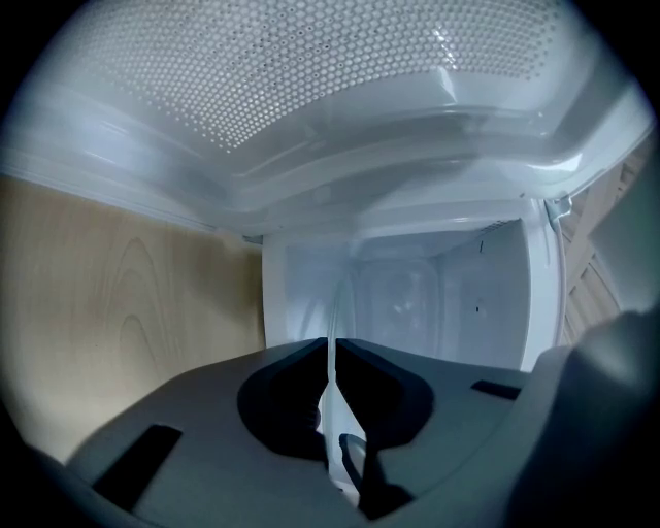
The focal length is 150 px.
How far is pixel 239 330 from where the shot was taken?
125 millimetres

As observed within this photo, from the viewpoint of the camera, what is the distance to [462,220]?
78 mm

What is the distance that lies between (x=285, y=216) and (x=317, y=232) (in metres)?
0.028

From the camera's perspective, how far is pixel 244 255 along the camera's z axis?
0.450ft

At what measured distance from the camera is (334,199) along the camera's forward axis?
77mm

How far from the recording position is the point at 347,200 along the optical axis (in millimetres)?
77

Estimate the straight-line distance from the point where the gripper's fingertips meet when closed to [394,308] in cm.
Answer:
26.3

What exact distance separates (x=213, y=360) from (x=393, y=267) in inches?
13.30

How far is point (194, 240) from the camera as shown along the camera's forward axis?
3.74 inches

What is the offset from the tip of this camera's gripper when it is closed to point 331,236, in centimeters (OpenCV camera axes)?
(-0.8, -7.5, 0.7)

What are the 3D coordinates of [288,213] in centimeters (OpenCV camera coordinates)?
(-2.6, -3.1, 9.0)

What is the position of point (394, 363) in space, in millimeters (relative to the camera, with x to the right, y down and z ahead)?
(29, 46, 62)

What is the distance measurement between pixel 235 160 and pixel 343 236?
8.7 cm

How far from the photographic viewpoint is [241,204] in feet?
0.254

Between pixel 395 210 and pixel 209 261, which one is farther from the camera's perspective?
pixel 209 261

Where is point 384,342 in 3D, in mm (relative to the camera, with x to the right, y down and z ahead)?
(125, 184, 334)

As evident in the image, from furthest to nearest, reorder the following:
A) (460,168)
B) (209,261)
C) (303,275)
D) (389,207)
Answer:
(303,275)
(209,261)
(389,207)
(460,168)

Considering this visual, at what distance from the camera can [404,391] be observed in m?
0.045

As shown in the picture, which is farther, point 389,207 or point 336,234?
point 336,234

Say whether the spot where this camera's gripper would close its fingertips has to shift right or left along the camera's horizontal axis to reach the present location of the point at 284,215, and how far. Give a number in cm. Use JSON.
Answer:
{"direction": "left", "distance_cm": 3.7}

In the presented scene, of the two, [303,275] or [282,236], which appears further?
[303,275]

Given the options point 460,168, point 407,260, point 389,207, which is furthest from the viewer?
point 407,260

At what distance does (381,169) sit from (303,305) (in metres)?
0.130

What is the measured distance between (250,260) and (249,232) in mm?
37

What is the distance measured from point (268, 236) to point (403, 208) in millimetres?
109

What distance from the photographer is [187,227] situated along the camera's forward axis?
0.290ft

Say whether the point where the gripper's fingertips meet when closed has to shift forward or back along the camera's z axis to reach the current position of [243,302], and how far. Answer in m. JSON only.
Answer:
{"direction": "forward", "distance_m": 0.023}
